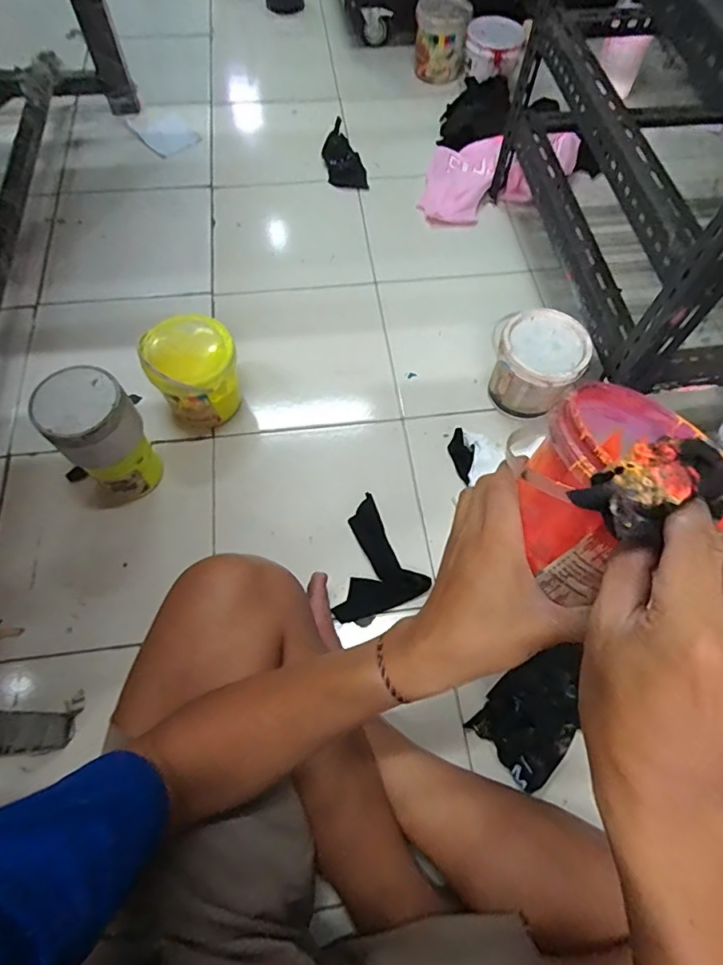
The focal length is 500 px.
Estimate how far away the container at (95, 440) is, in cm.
66.2
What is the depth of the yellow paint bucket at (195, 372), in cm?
74.7
